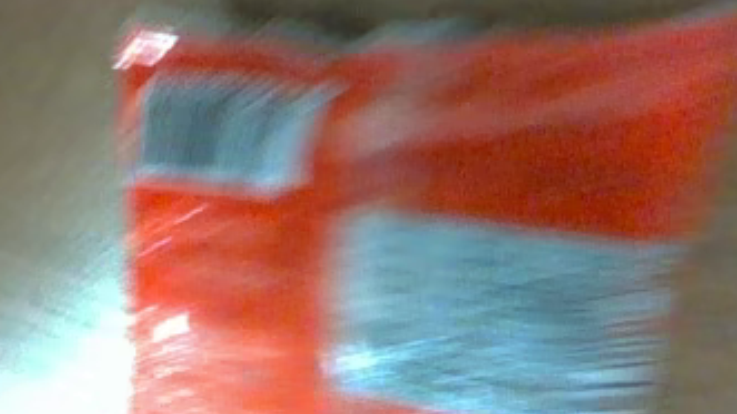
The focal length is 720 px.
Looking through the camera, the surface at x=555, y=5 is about 13 cm away.
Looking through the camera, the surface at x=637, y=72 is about 12 cm away.
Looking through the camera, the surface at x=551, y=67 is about 12 cm away.
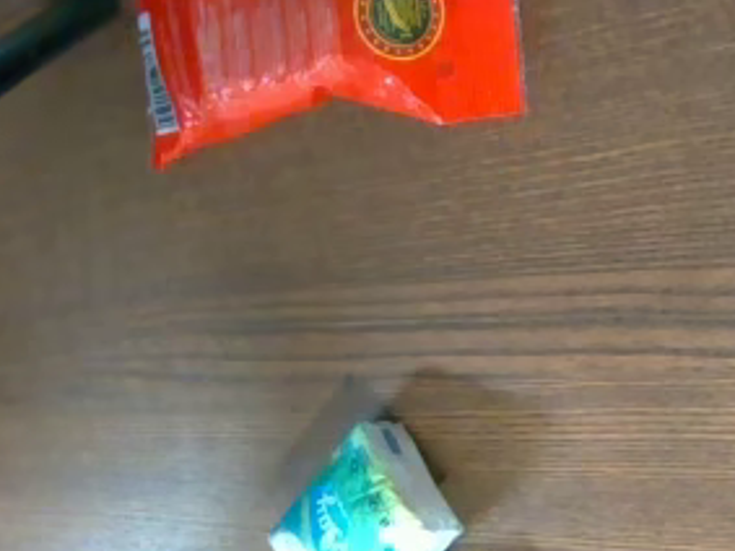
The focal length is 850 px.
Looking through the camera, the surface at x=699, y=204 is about 25 cm away.
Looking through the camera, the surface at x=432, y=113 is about 28 cm away.
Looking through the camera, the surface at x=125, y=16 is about 36 cm away.
